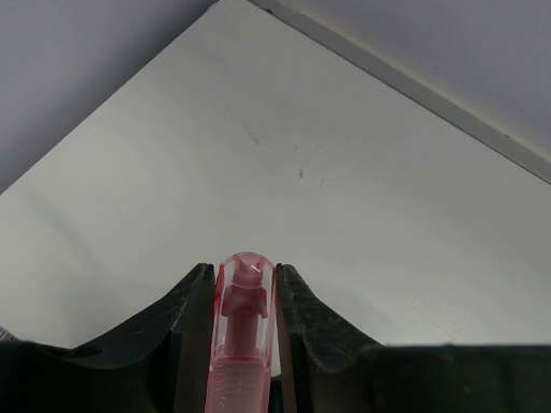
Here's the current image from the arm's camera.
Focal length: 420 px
The actual distance between point (301, 117) and point (221, 343) is close to 28cm.
Given point (301, 117) and point (212, 291), the farther one from the lens is point (301, 117).
Measured from the camera, point (386, 296) is 33cm away.
Comparing how far point (221, 343) and point (340, 312) are from the camera, the nearer is point (221, 343).
Of point (246, 250) and point (346, 58), the shallower in depth is point (246, 250).
In the real scene, point (340, 312) and point (386, 296) are separated by 4cm, point to point.
